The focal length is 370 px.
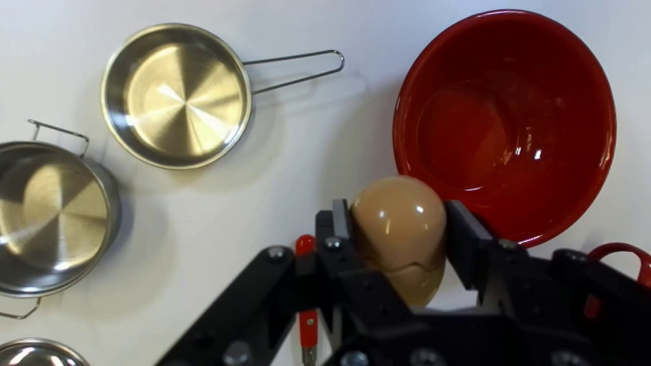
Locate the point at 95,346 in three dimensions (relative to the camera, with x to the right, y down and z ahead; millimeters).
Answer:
(-179, 126, 289)

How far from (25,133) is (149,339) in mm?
181

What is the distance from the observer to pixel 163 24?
25.6 cm

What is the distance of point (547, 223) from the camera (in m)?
0.26

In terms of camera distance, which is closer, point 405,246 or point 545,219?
point 405,246

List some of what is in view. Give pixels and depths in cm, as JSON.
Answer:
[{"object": "white table", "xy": [290, 168], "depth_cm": 29.7}, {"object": "red bowl", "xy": [503, 122], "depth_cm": 30.6}]

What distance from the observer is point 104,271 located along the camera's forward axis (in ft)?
0.94

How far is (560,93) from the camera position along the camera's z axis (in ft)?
0.89

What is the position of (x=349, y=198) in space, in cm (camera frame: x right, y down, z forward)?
(1.9, 1.1, 30.4)

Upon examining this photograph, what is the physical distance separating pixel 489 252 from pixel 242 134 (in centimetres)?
19.4

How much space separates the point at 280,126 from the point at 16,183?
0.20m

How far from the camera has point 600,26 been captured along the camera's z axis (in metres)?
0.32

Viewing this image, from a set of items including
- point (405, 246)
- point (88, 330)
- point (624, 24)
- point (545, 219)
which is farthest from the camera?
point (624, 24)

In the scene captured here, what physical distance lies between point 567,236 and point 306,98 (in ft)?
0.84

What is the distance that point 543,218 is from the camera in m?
0.26

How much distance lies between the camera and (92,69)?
277 mm

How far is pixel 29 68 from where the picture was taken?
0.27 metres

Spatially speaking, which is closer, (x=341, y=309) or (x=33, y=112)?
(x=341, y=309)
